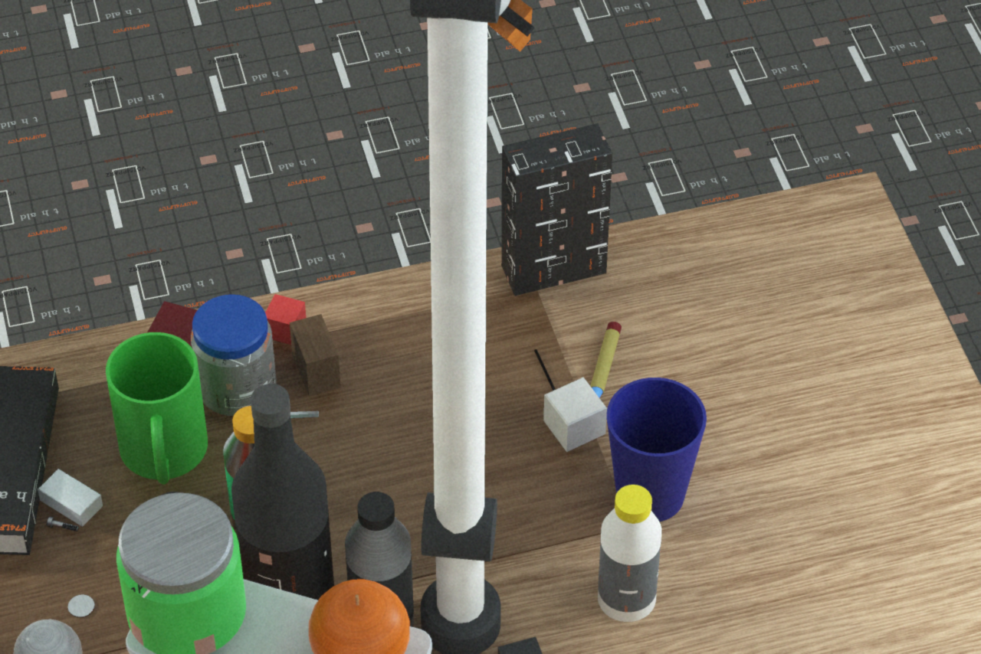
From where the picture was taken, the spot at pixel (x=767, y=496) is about 240 centimeters away.
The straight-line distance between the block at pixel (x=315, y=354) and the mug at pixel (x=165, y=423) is 16 centimeters.
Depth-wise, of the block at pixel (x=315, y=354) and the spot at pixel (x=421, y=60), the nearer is the block at pixel (x=315, y=354).
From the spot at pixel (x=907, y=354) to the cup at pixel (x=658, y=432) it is 28 centimeters.
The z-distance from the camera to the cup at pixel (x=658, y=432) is 238 centimeters.
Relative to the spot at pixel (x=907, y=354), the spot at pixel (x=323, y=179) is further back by 122 centimeters.
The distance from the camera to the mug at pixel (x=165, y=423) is 235 centimeters.
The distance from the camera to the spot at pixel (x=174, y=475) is 240 centimeters.
